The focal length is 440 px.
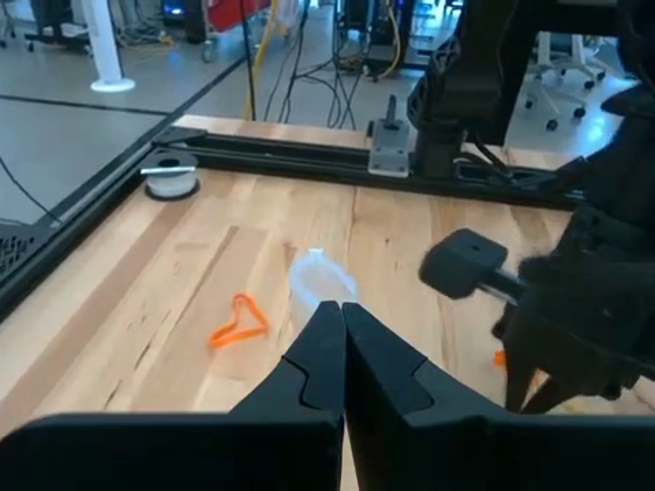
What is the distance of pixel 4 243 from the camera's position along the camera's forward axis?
672 millimetres

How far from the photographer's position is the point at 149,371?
1.058 feet

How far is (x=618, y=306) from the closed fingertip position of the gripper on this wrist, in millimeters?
177

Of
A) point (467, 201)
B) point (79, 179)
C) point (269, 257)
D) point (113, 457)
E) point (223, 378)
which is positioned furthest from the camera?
point (79, 179)

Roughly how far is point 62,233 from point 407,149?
0.433 m

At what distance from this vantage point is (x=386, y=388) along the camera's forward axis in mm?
66

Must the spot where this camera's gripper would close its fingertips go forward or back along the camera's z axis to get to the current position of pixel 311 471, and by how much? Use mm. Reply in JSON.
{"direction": "back", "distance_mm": 74}

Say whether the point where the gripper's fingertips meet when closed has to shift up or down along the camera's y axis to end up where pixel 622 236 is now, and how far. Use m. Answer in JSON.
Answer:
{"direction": "up", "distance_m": 0.025}

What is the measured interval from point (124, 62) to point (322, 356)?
4357 mm

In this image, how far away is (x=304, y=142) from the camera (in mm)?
633

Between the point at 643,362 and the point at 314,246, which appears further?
the point at 314,246

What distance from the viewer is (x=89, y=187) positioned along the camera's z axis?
6.557 feet

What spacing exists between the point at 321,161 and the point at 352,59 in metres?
3.366

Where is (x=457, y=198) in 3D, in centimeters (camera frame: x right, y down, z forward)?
(16.2, -5.9, 56.5)

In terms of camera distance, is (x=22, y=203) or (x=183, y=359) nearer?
(x=183, y=359)

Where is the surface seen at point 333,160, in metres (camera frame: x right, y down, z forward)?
(0.007, -0.115, 0.601)

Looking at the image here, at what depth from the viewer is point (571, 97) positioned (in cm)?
322.9

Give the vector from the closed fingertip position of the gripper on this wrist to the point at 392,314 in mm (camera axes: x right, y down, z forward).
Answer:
(52, 40, 281)

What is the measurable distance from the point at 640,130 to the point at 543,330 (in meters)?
0.110

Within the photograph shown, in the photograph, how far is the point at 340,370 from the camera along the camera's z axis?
71 mm

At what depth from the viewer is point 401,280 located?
0.430 metres

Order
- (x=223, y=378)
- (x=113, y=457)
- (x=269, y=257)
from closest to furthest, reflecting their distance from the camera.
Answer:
1. (x=113, y=457)
2. (x=223, y=378)
3. (x=269, y=257)

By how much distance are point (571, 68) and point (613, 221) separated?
12.195 feet

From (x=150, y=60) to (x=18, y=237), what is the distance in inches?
144.94

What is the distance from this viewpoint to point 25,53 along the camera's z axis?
378.3 centimetres

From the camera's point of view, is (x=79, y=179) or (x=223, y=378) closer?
(x=223, y=378)

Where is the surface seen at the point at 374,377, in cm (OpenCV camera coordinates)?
(0.7, 2.1, 7.2)
